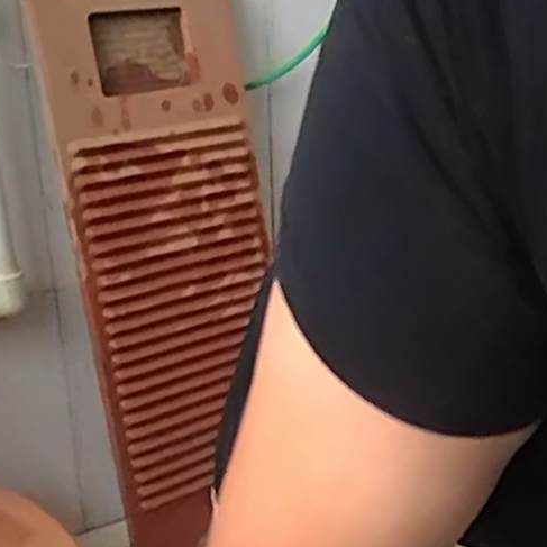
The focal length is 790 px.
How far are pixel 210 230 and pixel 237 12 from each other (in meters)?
0.222

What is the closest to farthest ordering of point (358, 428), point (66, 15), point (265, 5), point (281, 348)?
1. point (358, 428)
2. point (281, 348)
3. point (66, 15)
4. point (265, 5)

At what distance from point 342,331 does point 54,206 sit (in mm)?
620

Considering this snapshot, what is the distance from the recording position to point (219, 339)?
0.817 meters

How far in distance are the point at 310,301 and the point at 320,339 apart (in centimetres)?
1.3

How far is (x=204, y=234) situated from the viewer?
791mm

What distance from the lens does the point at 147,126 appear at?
758mm

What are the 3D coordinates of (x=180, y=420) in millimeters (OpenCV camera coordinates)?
(-94, 149, 810)

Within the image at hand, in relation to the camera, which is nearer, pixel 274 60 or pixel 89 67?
pixel 89 67

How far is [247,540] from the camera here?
294 millimetres

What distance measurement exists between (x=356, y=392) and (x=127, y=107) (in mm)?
556

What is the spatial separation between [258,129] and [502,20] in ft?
2.077

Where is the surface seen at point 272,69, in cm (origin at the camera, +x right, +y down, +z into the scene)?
(-0.1, -21.3, 82.1)

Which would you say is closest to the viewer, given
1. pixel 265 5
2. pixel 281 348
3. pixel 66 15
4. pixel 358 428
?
pixel 358 428

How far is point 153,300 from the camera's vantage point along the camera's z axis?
0.775 meters

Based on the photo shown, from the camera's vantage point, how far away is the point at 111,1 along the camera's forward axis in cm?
72.8

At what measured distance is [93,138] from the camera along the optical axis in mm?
729

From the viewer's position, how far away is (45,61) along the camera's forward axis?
69.5cm

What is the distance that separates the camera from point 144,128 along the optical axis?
75.6 centimetres

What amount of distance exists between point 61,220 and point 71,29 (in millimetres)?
203

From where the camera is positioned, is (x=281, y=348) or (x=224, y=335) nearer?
(x=281, y=348)

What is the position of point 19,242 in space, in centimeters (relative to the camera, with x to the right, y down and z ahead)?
(-25.2, -3.1, 79.9)

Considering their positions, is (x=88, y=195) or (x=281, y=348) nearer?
(x=281, y=348)
